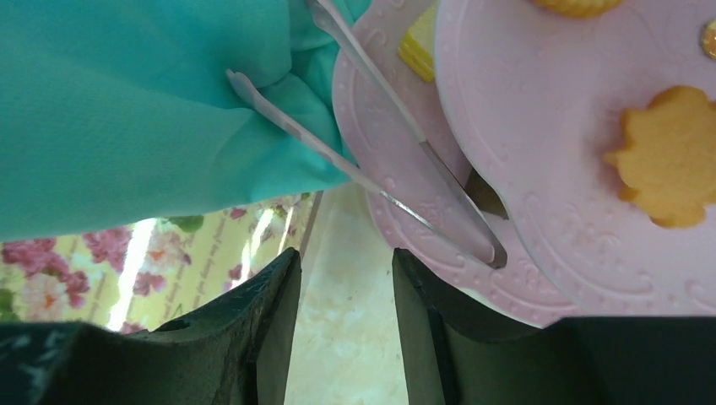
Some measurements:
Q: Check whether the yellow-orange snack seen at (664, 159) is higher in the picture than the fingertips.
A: Yes
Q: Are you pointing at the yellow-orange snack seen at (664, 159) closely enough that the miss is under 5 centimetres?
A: No
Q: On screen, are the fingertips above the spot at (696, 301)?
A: Yes
